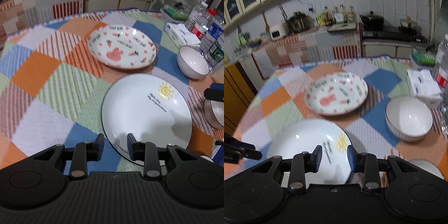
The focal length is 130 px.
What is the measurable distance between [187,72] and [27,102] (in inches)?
17.06

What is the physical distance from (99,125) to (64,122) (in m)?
0.074

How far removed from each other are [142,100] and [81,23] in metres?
0.371

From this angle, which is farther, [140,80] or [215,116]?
[215,116]

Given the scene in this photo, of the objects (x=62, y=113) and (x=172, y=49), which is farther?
(x=172, y=49)

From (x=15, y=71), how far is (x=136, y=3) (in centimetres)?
136.0

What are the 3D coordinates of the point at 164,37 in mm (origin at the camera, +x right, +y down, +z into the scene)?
(206, -293, 415)

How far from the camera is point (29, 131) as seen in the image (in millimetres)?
239

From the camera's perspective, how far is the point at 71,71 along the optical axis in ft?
1.001

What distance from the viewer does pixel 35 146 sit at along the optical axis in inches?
9.07

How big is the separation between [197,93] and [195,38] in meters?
0.231

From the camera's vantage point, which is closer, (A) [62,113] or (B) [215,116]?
(A) [62,113]

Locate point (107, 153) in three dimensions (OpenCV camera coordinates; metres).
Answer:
(-0.008, 0.082, 0.246)

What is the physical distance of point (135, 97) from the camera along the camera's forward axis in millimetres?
269

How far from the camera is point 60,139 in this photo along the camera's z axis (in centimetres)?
24.4

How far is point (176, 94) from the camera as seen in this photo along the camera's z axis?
0.891ft

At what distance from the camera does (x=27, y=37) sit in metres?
0.340

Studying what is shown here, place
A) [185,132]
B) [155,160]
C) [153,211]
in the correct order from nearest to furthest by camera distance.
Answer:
[153,211] → [155,160] → [185,132]

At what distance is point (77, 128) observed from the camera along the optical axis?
0.842 ft

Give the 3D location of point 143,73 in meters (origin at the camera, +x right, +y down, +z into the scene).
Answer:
(0.070, -0.084, 0.271)

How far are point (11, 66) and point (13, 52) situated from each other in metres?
0.071

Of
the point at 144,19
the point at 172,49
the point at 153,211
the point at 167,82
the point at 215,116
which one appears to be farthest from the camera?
the point at 144,19

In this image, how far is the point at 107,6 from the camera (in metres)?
0.957
